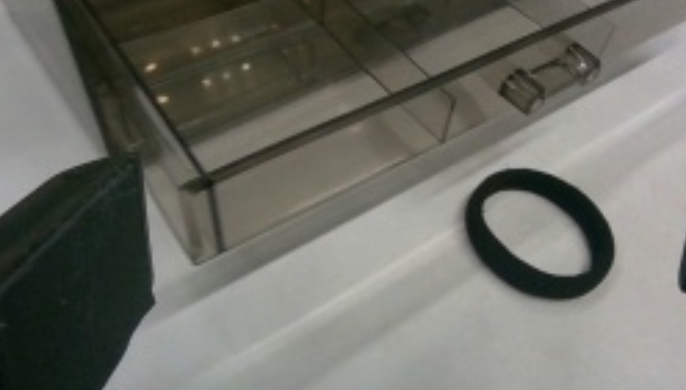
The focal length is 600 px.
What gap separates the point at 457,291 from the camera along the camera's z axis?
0.182 metres

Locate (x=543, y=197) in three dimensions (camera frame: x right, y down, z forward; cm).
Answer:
(7.0, 0.1, 20.7)

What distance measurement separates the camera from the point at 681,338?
0.173 metres

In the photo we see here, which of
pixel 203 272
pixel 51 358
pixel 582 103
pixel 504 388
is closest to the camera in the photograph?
pixel 51 358

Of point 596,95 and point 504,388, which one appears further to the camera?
point 596,95

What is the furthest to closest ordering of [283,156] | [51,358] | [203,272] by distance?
1. [203,272]
2. [283,156]
3. [51,358]

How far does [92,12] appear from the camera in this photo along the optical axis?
0.527 ft

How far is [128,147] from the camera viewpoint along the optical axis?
193 millimetres

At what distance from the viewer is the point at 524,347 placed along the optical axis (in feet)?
0.561

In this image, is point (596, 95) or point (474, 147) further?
point (596, 95)

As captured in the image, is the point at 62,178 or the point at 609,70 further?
the point at 609,70

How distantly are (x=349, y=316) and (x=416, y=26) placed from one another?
0.133 meters

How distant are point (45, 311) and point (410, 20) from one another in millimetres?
207

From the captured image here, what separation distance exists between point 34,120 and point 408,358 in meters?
0.164

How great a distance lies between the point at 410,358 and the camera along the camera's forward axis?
0.553 ft

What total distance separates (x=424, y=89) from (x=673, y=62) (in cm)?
16.9

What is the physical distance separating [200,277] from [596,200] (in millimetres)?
135

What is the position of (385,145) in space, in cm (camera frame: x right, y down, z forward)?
(1.2, -1.4, 16.2)

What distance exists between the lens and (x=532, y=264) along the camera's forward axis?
0.621ft

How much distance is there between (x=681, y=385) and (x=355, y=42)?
6.34 inches

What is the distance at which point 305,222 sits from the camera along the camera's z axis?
198 millimetres

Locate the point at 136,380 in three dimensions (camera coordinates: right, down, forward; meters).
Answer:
(-0.054, 0.049, 0.163)

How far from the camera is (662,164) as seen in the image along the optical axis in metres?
0.219
